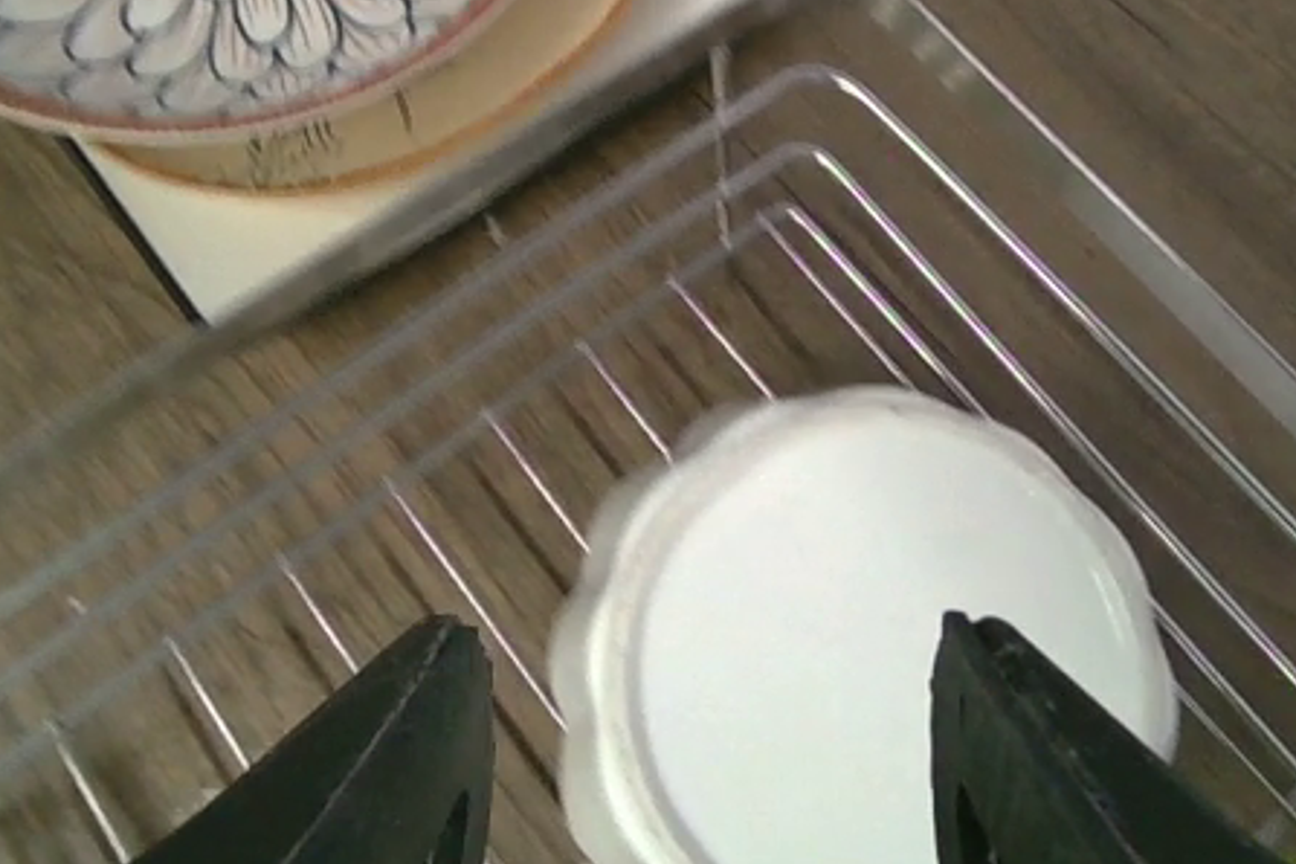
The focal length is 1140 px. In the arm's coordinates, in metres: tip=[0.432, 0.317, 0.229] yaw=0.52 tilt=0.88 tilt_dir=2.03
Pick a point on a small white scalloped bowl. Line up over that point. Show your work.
Small white scalloped bowl: pixel (749, 624)
Going straight down, the gripper lands at: (654, 754)
Gap right in the image ≈ 0.018 m
Gap up in the image ≈ 0.024 m
Image right, in the arm's axes = (cos(yaw), sin(yaw)) = (cos(0.52), sin(0.52)) = (0.868, 0.497)
Image up, in the arm's axes = (-sin(yaw), cos(yaw)) = (-0.497, 0.868)
Move = gap right * image right + gap up * image up = 0.018 * (0.868, 0.497) + 0.024 * (-0.497, 0.868) = (0.004, 0.030) m
Goal = tip + move = (0.432, 0.317) + (0.004, 0.030) = (0.436, 0.347) m
Distance to move = sqrt(0.004^2 + 0.030^2) = 0.030 m
Lined up before moving (within 0.02 m)? 0.030 >= 0.02, so no
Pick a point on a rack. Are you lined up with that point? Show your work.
Rack: pixel (27, 676)
Going straight down, the gripper lands at: (654, 754)
Gap right in the image ≈ -0.154 m
Gap up in the image ≈ 0.018 m
Image right, in the arm's axes = (cos(yaw), sin(yaw)) = (cos(0.52), sin(0.52)) = (0.868, 0.497)
Image up, in the arm's axes = (-sin(yaw), cos(yaw)) = (-0.497, 0.868)
Move = gap right * image right + gap up * image up = -0.154 * (0.868, 0.497) + 0.018 * (-0.497, 0.868) = (-0.143, -0.061) m
Goal = tip + move = (0.432, 0.317) + (-0.143, -0.061) = (0.289, 0.256) m
Distance to move = sqrt((-0.143)^2 + (-0.061)^2) = 0.155 m
Lined up (within 0.02 m)? 0.155 >= 0.02, so no
